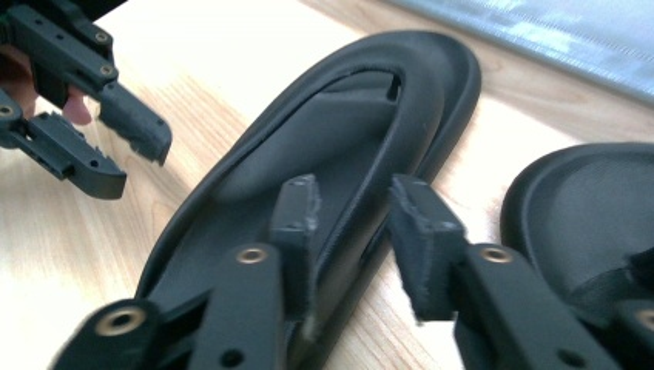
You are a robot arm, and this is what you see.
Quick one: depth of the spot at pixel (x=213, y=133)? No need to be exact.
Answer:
10 inches
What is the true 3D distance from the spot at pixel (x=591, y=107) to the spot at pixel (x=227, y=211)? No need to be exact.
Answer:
8 inches
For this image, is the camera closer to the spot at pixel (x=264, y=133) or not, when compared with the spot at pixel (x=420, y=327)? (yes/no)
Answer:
No
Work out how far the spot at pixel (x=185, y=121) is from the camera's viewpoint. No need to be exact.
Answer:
10 inches
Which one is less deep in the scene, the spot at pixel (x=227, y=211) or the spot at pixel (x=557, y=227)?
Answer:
The spot at pixel (x=557, y=227)
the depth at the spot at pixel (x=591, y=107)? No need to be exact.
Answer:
7 inches
